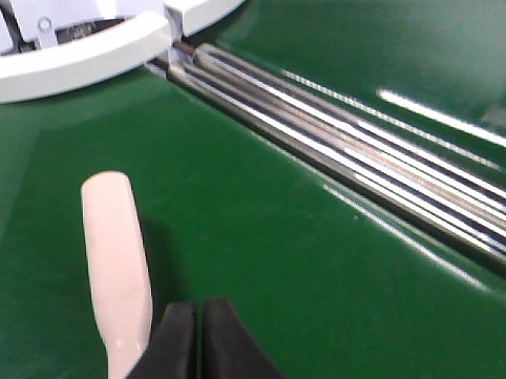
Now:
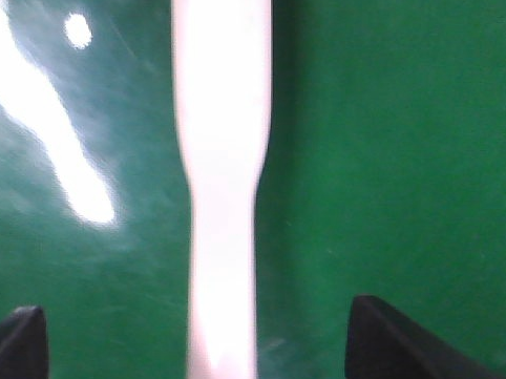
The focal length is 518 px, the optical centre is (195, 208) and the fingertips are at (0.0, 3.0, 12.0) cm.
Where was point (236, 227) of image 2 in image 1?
[136, 354]
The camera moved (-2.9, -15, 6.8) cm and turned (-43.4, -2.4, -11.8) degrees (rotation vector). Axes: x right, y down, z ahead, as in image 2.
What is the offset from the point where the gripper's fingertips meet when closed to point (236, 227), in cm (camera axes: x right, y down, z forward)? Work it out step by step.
Match in image 1: (136, 354)
Lens distortion: small
With the camera's turn undone = (136, 354) rotated by (43.4, 2.4, 11.8) degrees = (168, -75)
Disparity in y = -75 − 227 = -302 px
Pixels from centre = -75 − 208 = -283 px
Depth = (focal length × move down − pixels from centre × move ahead) / disparity = (518 × (-15) − (-283) × 6.8) / (-302) = (-7770 − (-1924.4)) / (-302) = -5845.6 / (-302) = 19.4 cm
Right of the camera = (x − centre x) × depth / focal length = (236 − 195) × 19.4 / 518 = 1.5 cm
Down from the camera = (y − centre y) × depth / focal length = (227 − 208) × 19.4 / 518 = 0.7 cm
Offset = (right, down, depth) − fingertips = (1.5, 0.7, 19.4) − (0.0, 3.0, 12.0) = (1.5, -2.3, 7.4) cm
Between the fingers? no
